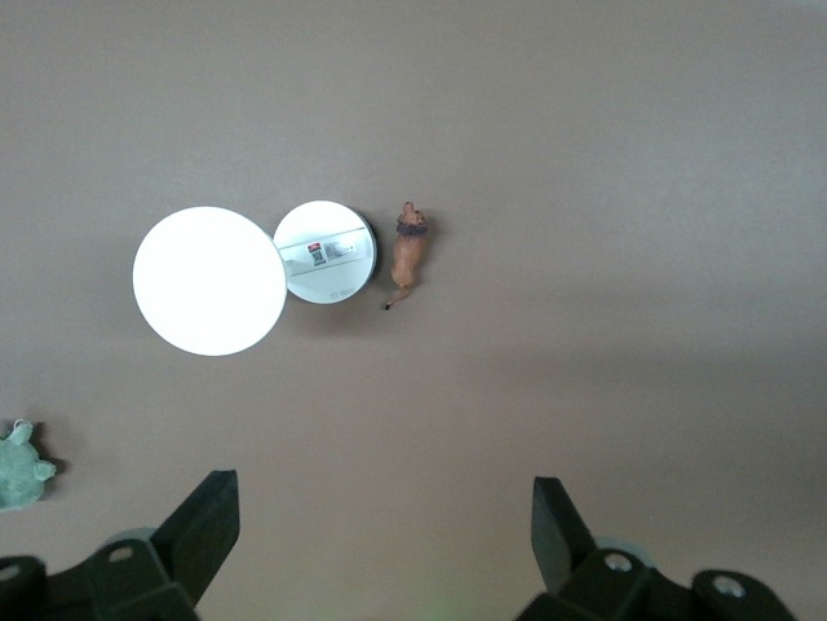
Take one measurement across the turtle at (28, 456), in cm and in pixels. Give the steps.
Real size ≈ 10.6 cm
Endpoints: (28, 422), (28, 505)
Size in pixels = 505 - 422 = 83 px
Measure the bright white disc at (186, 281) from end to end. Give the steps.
Real size ≈ 11.4 cm
Endpoints: (133, 281), (284, 281)
Size in pixels = 284 - 133 = 151 px
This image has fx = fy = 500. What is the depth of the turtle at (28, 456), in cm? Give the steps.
Distance = focal length × real size / size in pixels = 500 × 10.6 / 83 = 63.9 cm
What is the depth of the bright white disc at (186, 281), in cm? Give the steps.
Distance = focal length × real size / size in pixels = 500 × 11.4 / 151 = 37.7 cm
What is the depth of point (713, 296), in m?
0.61
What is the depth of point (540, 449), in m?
0.64
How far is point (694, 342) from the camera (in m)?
0.61
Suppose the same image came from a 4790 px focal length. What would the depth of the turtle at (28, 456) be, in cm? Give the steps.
Distance = focal length × real size / size in pixels = 4790 × 10.6 / 83 = 611.7 cm
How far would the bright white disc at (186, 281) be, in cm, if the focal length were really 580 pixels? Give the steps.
Distance = focal length × real size / size in pixels = 580 × 11.4 / 151 = 43.8 cm
